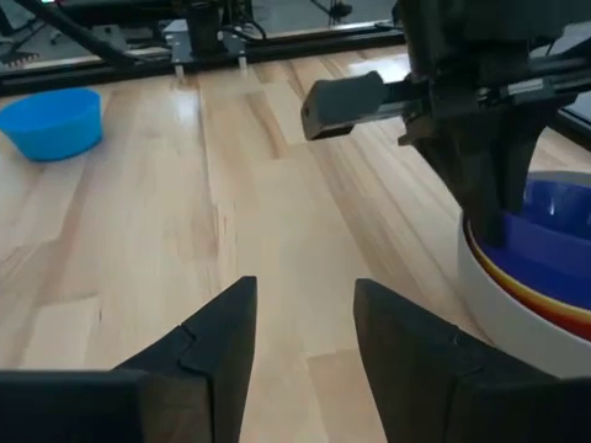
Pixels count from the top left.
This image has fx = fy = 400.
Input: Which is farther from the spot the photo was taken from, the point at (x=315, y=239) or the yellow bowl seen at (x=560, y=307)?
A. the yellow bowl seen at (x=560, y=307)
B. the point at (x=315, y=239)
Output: B
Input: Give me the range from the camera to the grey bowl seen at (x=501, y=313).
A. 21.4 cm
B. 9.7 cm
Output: A
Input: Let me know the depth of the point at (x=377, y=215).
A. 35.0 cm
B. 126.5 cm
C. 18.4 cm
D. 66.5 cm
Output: A
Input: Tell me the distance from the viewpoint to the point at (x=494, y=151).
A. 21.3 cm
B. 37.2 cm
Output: A
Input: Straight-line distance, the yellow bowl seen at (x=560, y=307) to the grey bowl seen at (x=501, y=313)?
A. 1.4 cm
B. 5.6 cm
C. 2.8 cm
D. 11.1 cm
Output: C
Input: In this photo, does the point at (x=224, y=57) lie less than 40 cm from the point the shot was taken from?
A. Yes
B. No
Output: B
